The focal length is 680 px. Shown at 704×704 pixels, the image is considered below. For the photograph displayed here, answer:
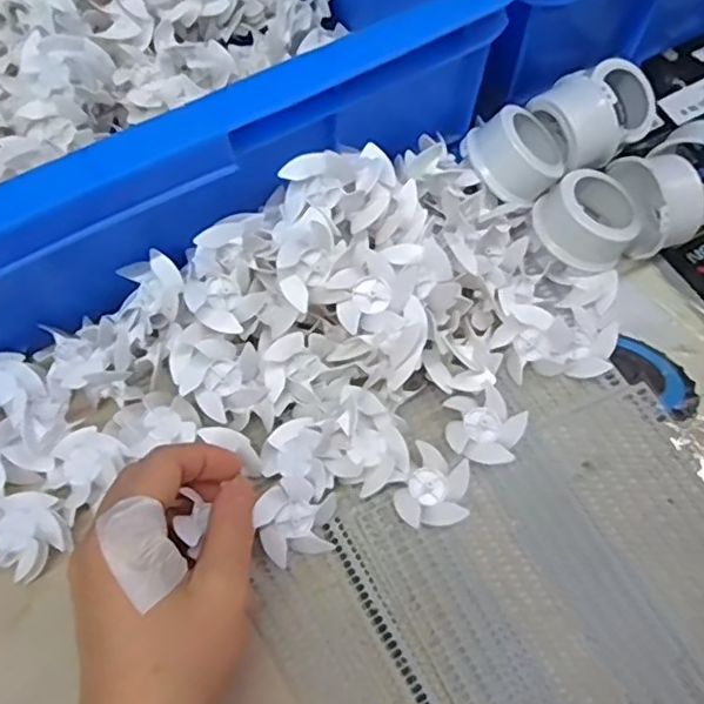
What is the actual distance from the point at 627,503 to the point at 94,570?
0.24 meters

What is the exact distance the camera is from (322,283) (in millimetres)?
318

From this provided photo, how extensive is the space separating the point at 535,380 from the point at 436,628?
134mm

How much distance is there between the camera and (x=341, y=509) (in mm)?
328

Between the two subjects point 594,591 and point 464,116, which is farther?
point 464,116

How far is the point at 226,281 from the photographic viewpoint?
329 mm

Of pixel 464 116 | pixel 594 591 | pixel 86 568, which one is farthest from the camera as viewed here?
pixel 464 116

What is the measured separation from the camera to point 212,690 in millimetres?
236

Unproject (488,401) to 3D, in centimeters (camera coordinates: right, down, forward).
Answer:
(6.8, 2.5, 34.1)

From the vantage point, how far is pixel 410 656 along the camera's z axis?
0.986 ft

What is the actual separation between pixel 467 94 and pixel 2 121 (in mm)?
265

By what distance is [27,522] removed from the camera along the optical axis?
0.31 m

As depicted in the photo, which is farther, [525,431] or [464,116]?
[464,116]

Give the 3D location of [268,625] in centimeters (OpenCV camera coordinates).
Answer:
(-3.8, 12.5, 30.8)

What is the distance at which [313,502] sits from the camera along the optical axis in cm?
32.0

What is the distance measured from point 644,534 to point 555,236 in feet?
0.52

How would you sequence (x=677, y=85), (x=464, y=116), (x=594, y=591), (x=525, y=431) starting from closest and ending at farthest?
(x=594, y=591) → (x=525, y=431) → (x=464, y=116) → (x=677, y=85)

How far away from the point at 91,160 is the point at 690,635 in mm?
327

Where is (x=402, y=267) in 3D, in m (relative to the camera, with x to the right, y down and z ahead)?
(0.024, -0.041, 0.327)

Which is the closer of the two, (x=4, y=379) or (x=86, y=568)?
(x=86, y=568)

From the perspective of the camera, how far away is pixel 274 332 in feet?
1.09

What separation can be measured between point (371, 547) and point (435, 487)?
4.1 cm

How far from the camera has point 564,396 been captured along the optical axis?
14.00 inches
